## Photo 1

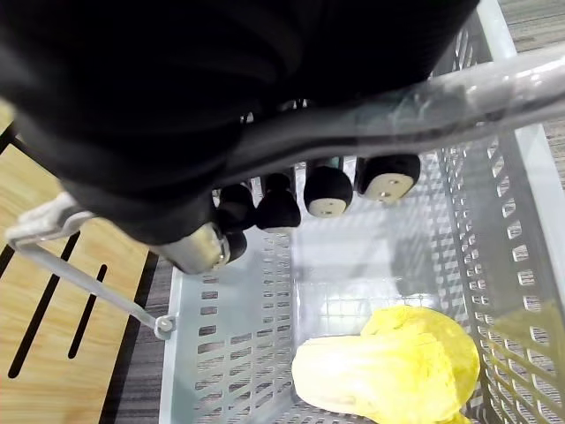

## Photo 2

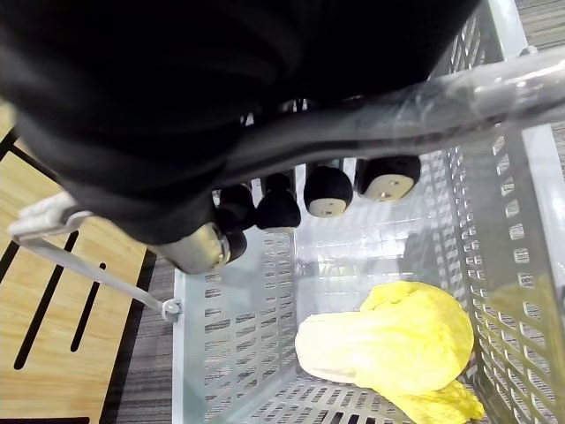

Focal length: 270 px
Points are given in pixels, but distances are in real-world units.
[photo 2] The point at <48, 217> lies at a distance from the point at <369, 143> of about 11.5 cm.
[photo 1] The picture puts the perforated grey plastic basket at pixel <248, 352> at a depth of 26.5 cm.
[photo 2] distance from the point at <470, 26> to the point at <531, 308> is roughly 16.4 cm
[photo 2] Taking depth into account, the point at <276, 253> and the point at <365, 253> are 11.5 cm apart.
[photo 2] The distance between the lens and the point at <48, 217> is 10.0 cm.
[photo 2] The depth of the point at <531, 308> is 14.0 cm.
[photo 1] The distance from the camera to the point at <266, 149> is 7.0 cm.
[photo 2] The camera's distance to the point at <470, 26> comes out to 15.6 cm.
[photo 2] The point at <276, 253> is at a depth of 33.0 cm.
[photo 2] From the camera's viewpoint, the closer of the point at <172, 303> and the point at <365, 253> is the point at <172, 303>.
